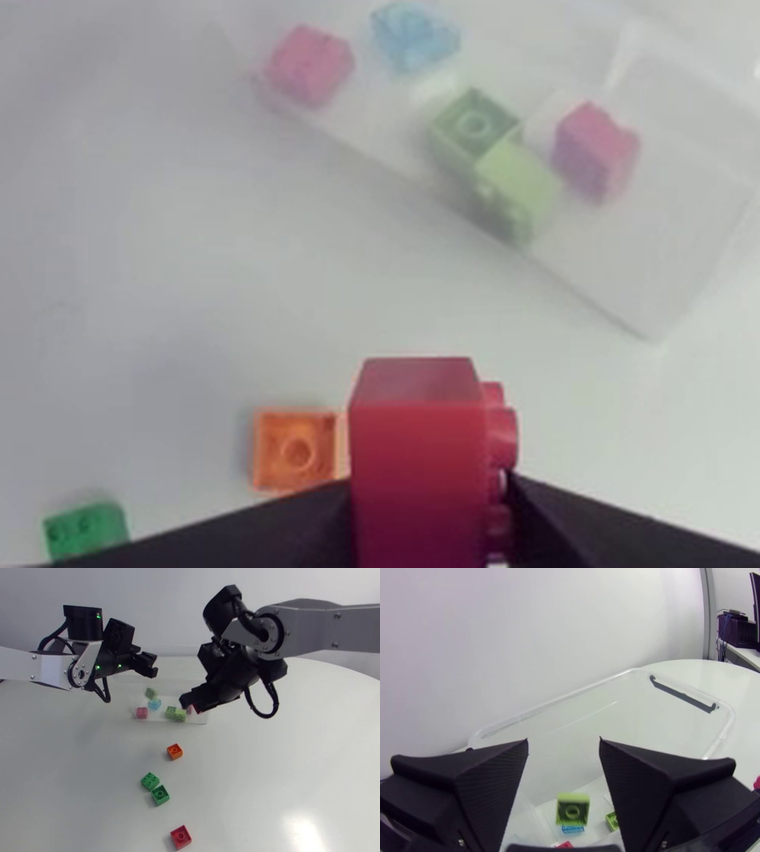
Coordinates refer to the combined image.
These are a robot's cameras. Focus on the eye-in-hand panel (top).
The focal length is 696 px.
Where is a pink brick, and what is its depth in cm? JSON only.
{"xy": [309, 62], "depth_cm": 25.4}
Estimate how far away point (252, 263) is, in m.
0.300
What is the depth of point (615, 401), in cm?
27.1
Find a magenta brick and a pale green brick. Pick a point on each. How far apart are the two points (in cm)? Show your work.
Magenta brick: pixel (599, 144), depth ≈ 17.8 cm
Pale green brick: pixel (520, 185), depth ≈ 23.5 cm
Offset in the image plane ≈ 1.5 cm
Depth offset = 23.5 - 17.8 = 5.7 cm
Distance = sqrt(offset in the image plane^2 + depth offset^2) = sqrt(1.5^2 + 5.7^2) = 5.9 cm
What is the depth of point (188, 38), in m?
0.355
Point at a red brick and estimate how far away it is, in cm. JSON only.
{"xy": [422, 435], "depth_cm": 9.7}
